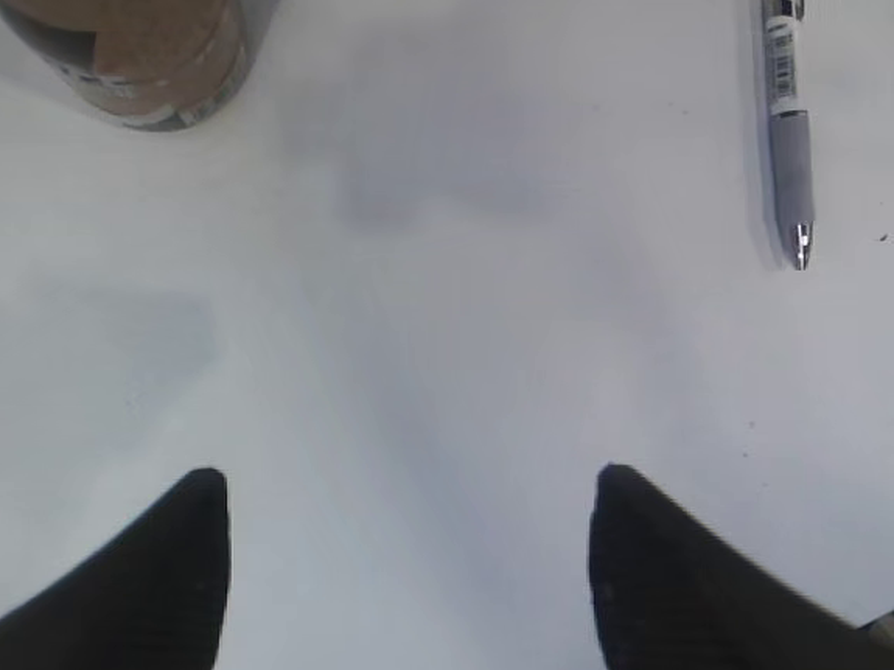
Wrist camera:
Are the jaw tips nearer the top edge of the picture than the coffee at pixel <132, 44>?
no

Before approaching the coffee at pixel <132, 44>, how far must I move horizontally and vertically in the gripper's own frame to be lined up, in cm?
left 6.5, up 6.8

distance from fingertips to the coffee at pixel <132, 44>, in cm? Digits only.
13.1

